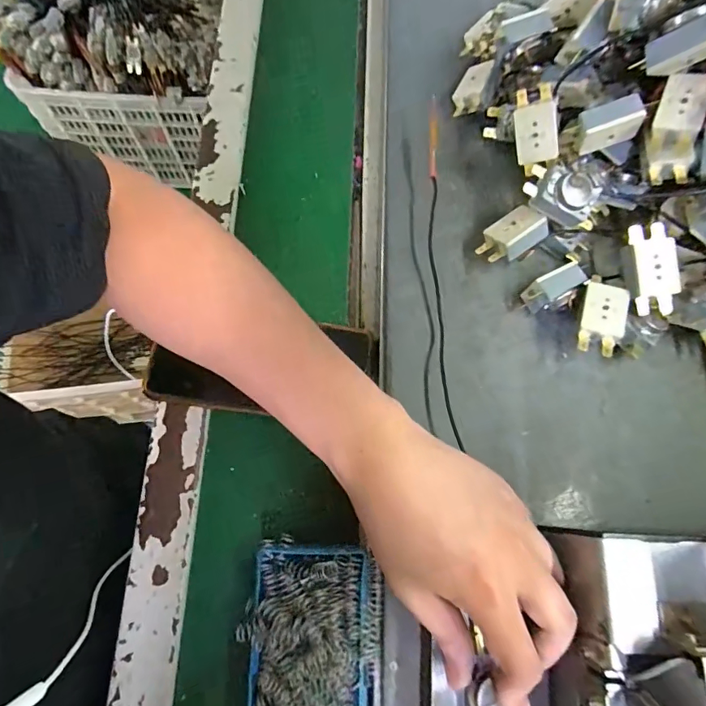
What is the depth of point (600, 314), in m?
0.306
